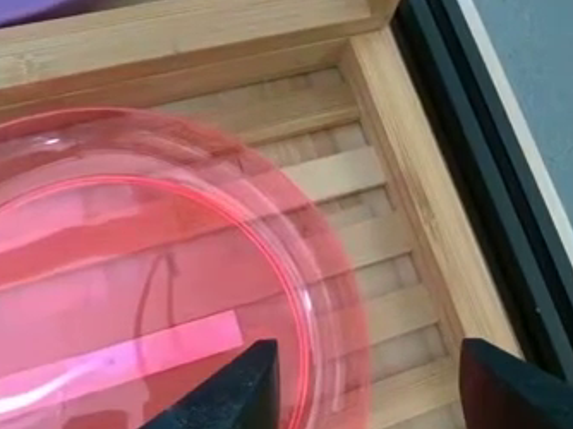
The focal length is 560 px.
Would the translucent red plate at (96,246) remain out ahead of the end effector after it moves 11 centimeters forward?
No.
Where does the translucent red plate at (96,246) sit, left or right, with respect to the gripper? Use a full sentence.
Measured against the claw, the translucent red plate at (96,246) lies left.
